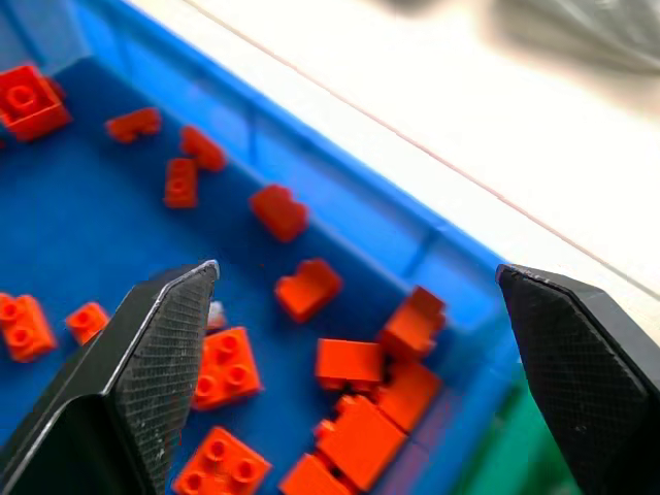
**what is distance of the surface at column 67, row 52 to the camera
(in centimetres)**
28.4

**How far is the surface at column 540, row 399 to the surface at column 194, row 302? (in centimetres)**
7.4

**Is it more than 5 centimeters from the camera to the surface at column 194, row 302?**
yep

